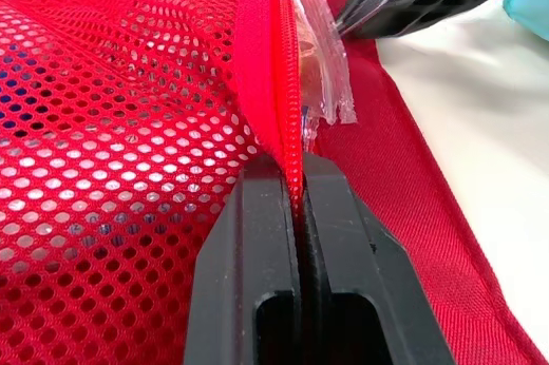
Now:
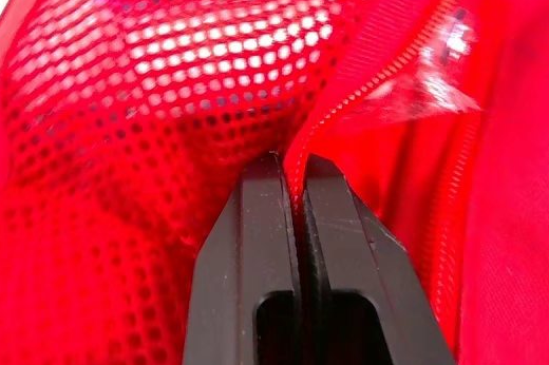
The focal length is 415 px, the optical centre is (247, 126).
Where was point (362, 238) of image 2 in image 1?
on the gripper
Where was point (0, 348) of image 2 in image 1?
out of view
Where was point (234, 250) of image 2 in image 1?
on the gripper
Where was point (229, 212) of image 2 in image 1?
on the gripper
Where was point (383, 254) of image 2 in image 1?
on the gripper
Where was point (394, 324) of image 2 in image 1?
on the gripper
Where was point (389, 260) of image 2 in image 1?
on the gripper
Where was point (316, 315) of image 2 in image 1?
on the gripper
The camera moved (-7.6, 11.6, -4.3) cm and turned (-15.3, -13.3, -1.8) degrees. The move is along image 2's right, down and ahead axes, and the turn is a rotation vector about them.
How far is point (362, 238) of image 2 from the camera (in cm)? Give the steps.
In image 1: it moves with the camera, so can't triangulate
Depth by eye ≈ 6.4 cm
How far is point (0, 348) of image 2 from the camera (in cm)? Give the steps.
In image 1: out of view, so can't triangulate
Depth by eye ≈ 7.3 cm
